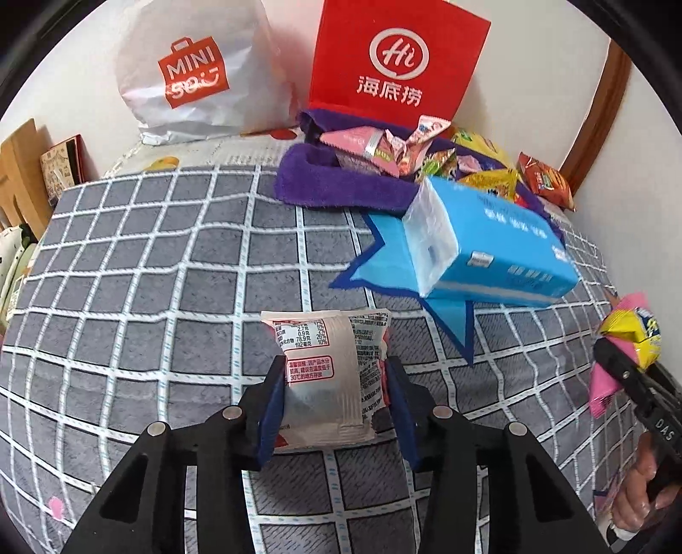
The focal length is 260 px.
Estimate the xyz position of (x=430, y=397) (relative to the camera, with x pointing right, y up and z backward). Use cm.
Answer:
(3.4, -3.7, -8.6)

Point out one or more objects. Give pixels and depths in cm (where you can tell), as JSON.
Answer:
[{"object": "red paper bag", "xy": [397, 63]}, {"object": "blue tissue pack", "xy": [491, 246], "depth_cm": 14.8}, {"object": "purple cloth tray", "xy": [341, 187], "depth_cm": 20.1}, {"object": "checked grey bedspread", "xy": [148, 277], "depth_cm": 15.2}, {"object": "white snack packet", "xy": [327, 375], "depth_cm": 9.9}, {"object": "white Miniso bag", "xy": [192, 72]}]

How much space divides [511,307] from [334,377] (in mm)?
187

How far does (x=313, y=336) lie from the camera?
10.4cm

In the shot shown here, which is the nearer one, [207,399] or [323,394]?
[323,394]

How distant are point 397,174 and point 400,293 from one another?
122 millimetres

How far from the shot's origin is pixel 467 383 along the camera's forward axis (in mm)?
150

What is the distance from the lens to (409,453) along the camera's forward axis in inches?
2.75

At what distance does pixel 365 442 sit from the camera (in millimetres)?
118

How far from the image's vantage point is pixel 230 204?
0.202 m

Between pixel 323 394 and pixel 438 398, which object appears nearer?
pixel 323 394

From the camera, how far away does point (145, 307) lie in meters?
0.140

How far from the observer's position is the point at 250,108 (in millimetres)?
273

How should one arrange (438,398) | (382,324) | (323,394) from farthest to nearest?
(438,398)
(382,324)
(323,394)

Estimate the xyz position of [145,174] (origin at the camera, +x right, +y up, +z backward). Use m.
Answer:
(-0.200, 0.128, -0.198)

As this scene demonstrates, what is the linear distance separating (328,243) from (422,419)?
5.88 inches

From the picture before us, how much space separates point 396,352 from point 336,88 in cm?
35.6

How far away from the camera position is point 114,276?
5.76 inches
